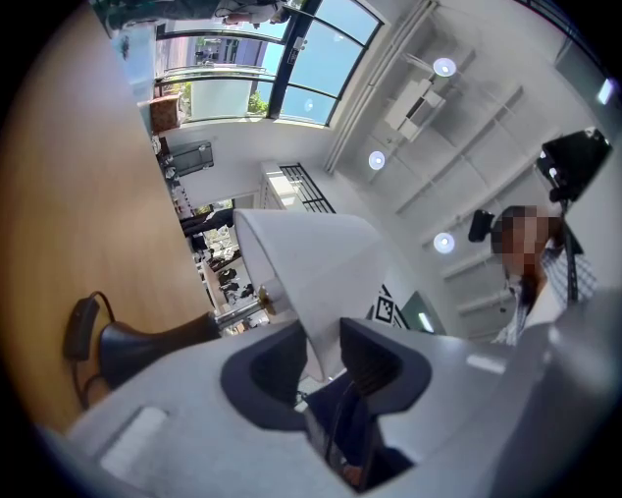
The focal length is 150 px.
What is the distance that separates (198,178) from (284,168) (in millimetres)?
2254

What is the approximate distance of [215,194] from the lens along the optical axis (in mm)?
3497

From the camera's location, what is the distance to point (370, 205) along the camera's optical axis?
413.9 cm

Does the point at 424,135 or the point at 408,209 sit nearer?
the point at 424,135

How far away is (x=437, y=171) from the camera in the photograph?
9.183ft

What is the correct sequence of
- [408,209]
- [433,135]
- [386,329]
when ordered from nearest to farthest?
[386,329] → [433,135] → [408,209]

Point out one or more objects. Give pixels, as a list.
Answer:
- shade (313, 262)

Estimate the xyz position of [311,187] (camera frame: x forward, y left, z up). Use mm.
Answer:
(3954, -5, 1734)

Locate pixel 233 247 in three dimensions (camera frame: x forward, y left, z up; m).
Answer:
(5.266, 2.954, 0.071)

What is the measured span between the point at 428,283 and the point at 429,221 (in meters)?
1.75

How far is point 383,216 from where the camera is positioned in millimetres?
4061

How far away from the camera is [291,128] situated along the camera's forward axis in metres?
3.04

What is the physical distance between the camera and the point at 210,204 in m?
3.71

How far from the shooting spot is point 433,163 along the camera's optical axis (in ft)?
9.19

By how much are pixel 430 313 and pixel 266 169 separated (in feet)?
19.16

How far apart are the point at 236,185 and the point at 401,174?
15.314 feet

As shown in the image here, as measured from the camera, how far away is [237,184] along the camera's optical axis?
11.994 feet

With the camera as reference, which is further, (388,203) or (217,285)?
(388,203)
